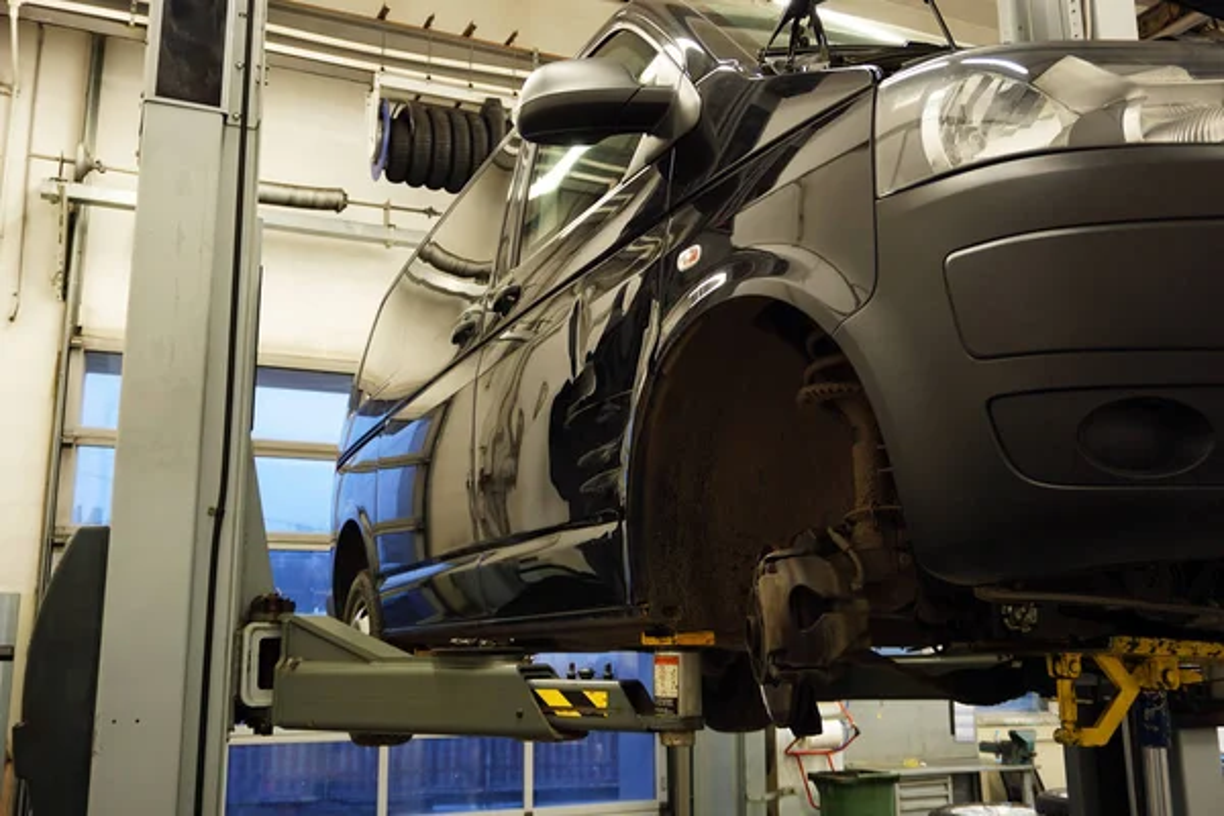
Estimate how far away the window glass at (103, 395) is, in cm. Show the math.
Endpoints: (104, 352), (98, 428)
True size ≈ 39.2 cm
Apparent size = √((104 - 98)² + (428 - 352)²) = 76 px
Focal length ≈ 1150 px
Distance = focal length × true size / apparent size = 1150 × 39.2 / 76 = 593.2 cm
